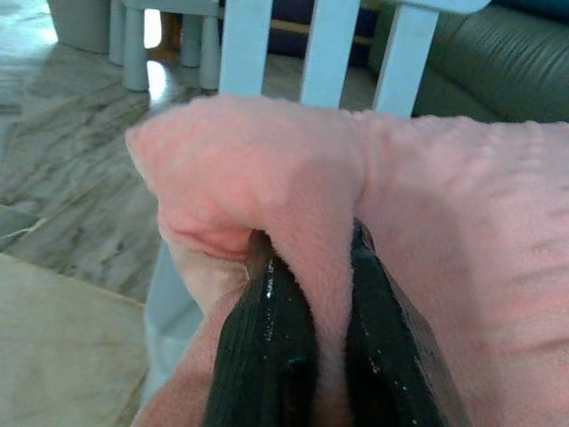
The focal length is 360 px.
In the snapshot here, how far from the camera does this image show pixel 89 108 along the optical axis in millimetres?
1015

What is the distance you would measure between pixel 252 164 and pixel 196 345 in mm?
42

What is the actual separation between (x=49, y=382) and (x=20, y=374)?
0.128ft

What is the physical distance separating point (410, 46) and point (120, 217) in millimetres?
597

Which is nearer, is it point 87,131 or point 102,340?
point 102,340

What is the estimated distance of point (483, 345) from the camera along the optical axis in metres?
0.09

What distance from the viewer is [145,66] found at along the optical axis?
1.13 m

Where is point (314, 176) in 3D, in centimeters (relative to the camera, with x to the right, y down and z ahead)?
(0.5, -0.8, 7.7)

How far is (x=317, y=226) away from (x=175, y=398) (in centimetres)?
4.4

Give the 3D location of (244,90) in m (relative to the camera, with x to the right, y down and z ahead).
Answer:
(-0.048, -0.133, 0.390)

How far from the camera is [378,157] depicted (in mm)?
134

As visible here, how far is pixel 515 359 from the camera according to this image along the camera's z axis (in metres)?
0.09

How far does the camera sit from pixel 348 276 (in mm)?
65

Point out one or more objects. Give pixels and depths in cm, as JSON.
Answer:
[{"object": "marble floor", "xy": [81, 151], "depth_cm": 85.7}]

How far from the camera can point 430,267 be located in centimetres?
10.5

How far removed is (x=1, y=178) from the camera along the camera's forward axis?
743mm

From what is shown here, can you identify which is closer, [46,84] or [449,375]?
[449,375]

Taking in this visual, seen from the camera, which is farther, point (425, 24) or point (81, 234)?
point (81, 234)
